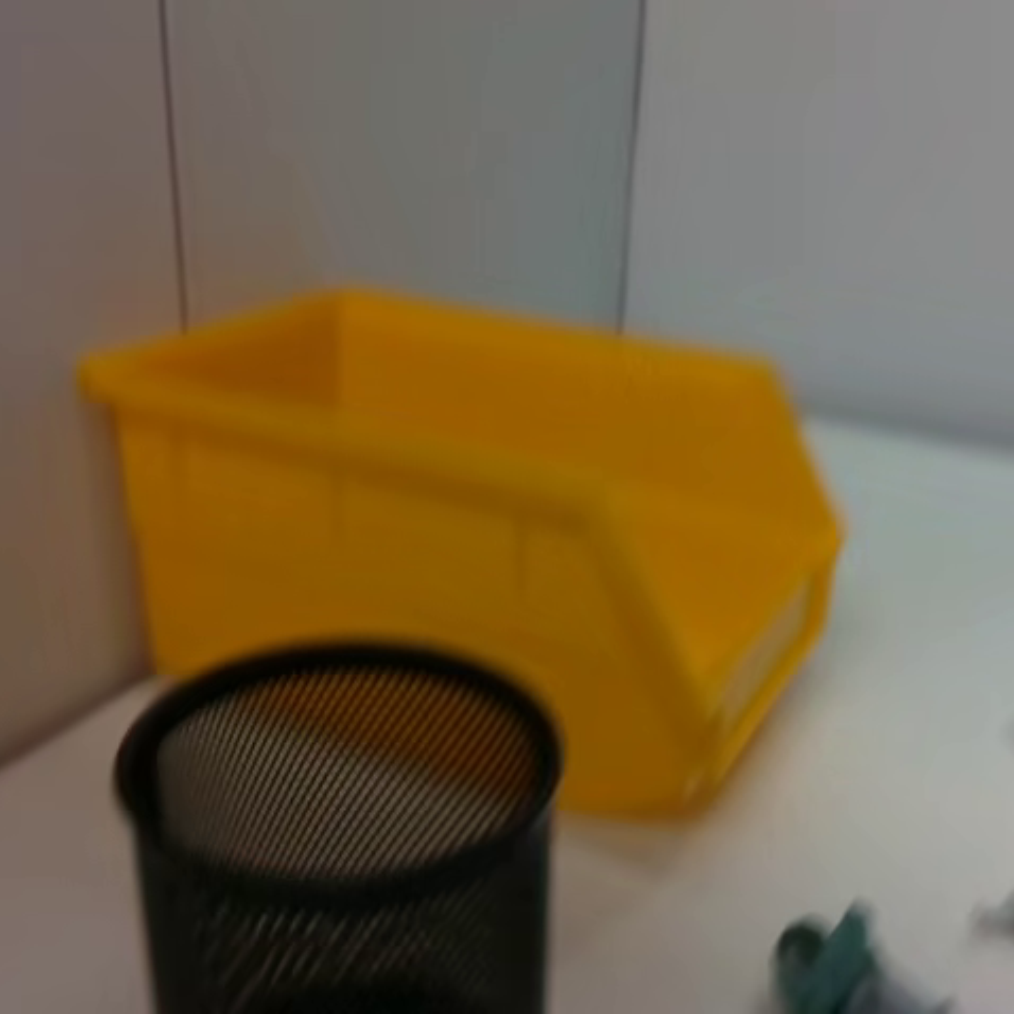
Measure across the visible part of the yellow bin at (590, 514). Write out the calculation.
True size ≈ 23.7 cm
Edge pixels: (127, 485), (823, 614)
Apparent size = √((823 − 127)² + (614 − 485)²) = 708 px
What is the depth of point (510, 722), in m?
0.27
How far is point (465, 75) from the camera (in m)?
0.59
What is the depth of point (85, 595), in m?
0.43
